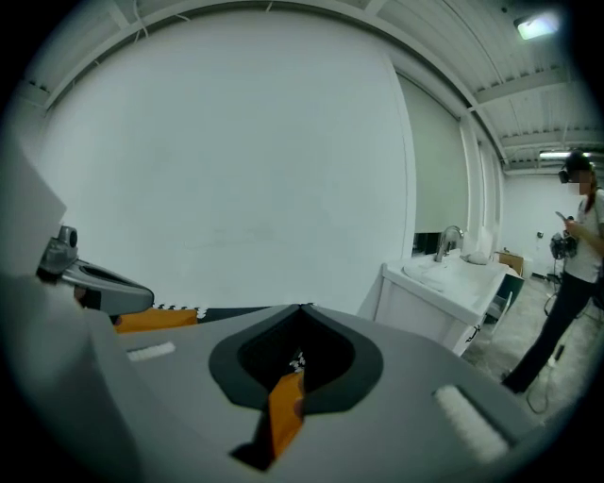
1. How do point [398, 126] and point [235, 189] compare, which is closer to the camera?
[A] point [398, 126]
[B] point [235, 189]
[B] point [235, 189]
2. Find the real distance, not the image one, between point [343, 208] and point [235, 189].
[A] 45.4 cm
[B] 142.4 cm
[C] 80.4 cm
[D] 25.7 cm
[A] 45.4 cm
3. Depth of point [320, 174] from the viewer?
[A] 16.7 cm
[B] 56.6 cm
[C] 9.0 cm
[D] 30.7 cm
[B] 56.6 cm
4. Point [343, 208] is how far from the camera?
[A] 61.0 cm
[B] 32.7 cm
[A] 61.0 cm
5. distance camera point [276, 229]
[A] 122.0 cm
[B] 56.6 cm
[B] 56.6 cm
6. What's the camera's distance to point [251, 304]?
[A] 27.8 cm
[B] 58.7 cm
[B] 58.7 cm
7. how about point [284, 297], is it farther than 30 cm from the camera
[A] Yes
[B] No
[A] Yes
